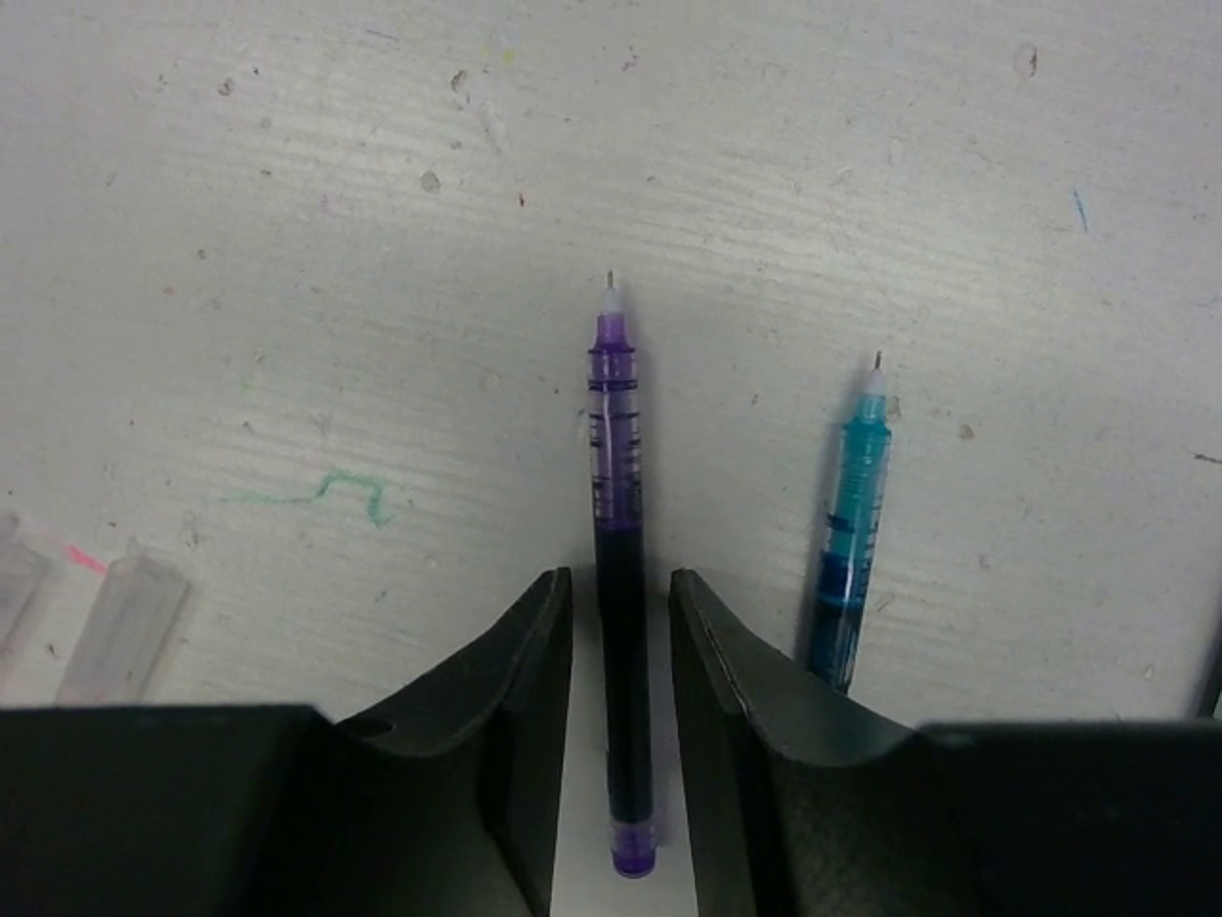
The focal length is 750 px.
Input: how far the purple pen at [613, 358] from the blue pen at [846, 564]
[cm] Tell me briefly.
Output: Around 5.8 cm, point to point.
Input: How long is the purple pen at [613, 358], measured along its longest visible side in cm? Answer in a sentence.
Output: I make the purple pen at [613, 358] about 12.3 cm.
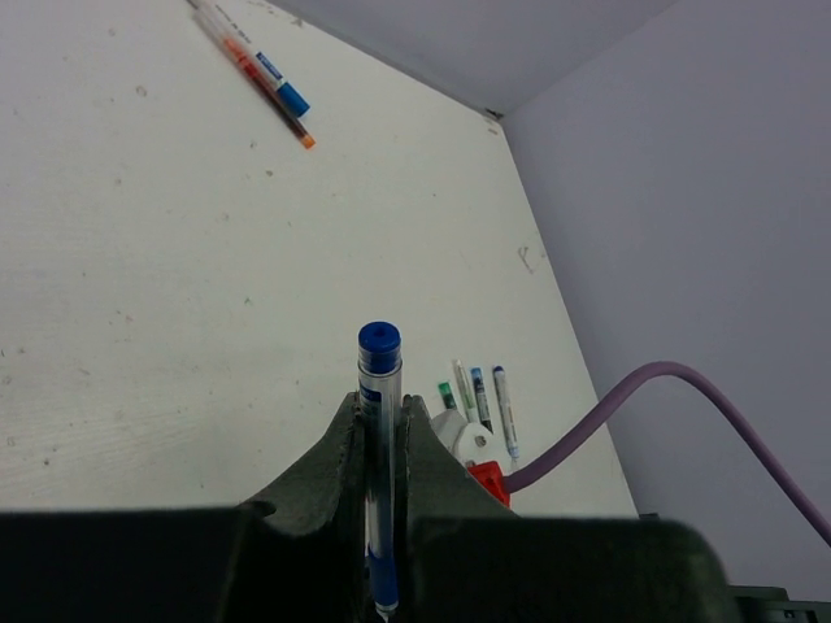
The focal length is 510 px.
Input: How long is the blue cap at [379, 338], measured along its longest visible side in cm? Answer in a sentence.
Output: I make the blue cap at [379, 338] about 1.1 cm.
